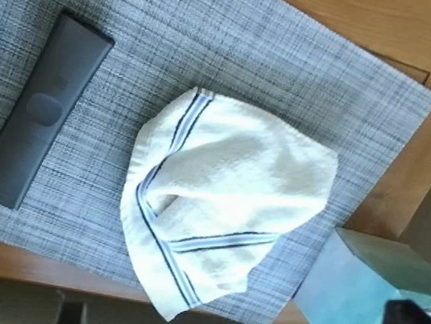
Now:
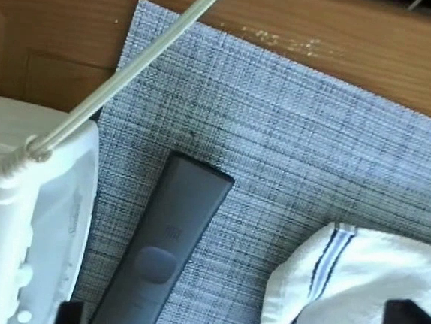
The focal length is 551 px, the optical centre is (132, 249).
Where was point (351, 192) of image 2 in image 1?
[215, 62]
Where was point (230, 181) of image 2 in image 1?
[111, 42]
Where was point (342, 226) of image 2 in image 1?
[203, 91]
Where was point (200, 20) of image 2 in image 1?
out of view
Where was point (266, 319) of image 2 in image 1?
[134, 163]
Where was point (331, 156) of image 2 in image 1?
[201, 28]
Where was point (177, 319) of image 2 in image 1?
[64, 157]
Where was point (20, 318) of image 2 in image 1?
out of view
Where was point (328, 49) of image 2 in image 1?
out of view
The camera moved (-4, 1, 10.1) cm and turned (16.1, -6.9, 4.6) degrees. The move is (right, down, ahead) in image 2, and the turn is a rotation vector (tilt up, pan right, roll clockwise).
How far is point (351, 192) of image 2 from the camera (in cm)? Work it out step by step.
In image 1: (215, 62)
Lens distortion: small
Without the rotation = (215, 62) rotated by (-16.1, 6.9, -4.6) degrees = (269, 213)
Parallax in x = 269 − 351 = -82 px
Pixels from centre = 269 − 132 = 137 px
Depth = (focal length × move right − pixels from centre × move ahead) / parallax = (551 × (-4) − 137 × 10.1) / (-82) = (-2204 − 1383.7) / (-82) = -3587.7 / (-82) = 43.8 cm
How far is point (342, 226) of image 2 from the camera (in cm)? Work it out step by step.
In image 1: (203, 91)
Lens distortion: small
Without the rotation = (203, 91) rotated by (-16.1, 6.9, -4.6) degrees = (261, 241)
Parallax in x = 261 − 342 = -81 px
Pixels from centre = 261 − 132 = 129 px
Depth = (focal length × move right − pixels from centre × move ahead) / parallax = (551 × (-4) − 129 × 10.1) / (-81) = (-2204 − 1302.9) / (-81) = -3506.9 / (-81) = 43.3 cm
